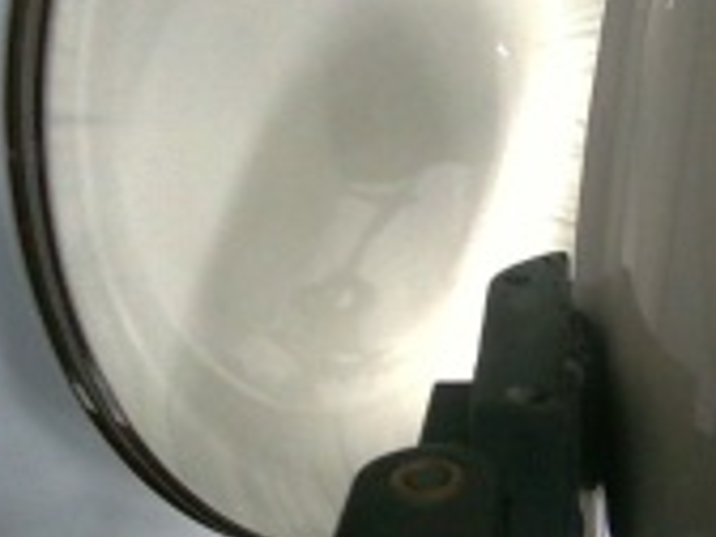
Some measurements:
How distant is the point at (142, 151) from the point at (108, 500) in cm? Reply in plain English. Taking depth into account, the point at (108, 500) and the point at (142, 151) are 6.8 centimetres apart.
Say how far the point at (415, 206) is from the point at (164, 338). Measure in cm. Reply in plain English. As the crow flies, the point at (415, 206) to the point at (164, 338) is 7.4 centimetres.
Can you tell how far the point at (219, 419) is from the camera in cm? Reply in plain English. In camera coordinates, the point at (219, 419) has a depth of 20.1 centimetres.
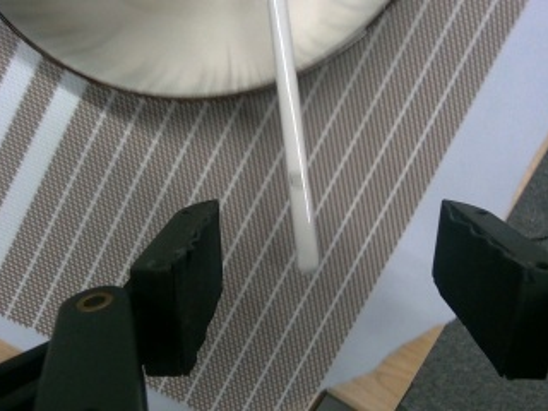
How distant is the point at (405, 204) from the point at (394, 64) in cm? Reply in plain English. Taking depth into account, the point at (394, 64) and the point at (405, 204) are 6.0 centimetres apart.
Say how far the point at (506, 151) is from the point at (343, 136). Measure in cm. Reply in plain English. As the crow flies, the point at (506, 151) to the point at (343, 136) is 7.1 centimetres.
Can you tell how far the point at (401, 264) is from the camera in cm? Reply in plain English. In camera coordinates, the point at (401, 264) has a depth of 16.2 centimetres.
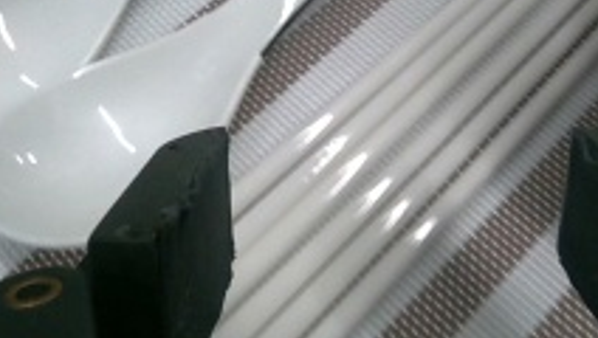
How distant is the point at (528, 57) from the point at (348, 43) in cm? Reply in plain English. Taking depth into account, the point at (348, 43) and the point at (528, 57) are 4.5 centimetres apart.
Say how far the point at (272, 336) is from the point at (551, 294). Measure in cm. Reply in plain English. As the crow flies, the point at (272, 336) to the point at (551, 294) is 6.0 centimetres.
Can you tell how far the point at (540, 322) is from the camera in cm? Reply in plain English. In camera coordinates, the point at (540, 322) has a depth of 12.7 centimetres.
